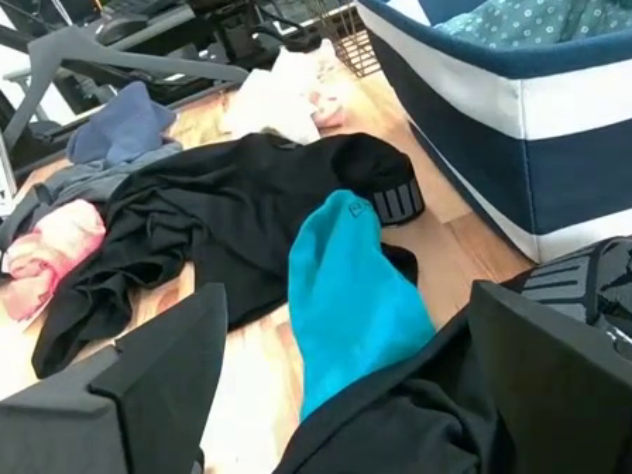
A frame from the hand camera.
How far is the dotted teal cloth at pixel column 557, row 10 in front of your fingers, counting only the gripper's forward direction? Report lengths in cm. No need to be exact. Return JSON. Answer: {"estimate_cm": 18}
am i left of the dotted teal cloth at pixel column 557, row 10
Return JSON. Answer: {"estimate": true}
